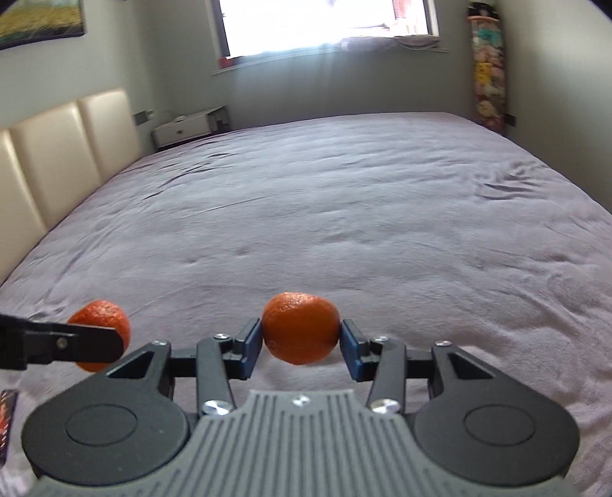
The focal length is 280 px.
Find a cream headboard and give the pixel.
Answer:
[46, 161]

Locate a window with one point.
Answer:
(325, 27)

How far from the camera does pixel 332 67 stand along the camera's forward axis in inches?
70.85

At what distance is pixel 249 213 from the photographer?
0.62 m

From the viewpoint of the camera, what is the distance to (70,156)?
3.227 feet

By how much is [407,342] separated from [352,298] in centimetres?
9.7

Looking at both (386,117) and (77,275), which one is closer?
(77,275)

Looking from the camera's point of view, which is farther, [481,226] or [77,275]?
[77,275]

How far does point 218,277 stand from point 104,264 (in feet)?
1.15

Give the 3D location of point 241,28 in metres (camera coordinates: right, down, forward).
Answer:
(-0.501, -1.880, 1.759)

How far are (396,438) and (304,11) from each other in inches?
101.52

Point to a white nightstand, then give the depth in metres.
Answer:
(183,129), 1.784 metres

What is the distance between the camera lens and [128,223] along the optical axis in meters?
0.74

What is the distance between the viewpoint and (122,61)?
4.454 feet

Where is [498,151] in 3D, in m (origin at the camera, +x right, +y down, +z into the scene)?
(0.667, -0.360, 0.757)

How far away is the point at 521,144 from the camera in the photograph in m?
1.60

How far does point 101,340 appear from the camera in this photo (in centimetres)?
10.7

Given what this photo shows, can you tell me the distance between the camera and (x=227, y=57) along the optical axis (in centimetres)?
182.1

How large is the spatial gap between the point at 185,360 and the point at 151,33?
2.71 metres

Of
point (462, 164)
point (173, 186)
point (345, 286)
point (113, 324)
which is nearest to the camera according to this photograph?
point (113, 324)
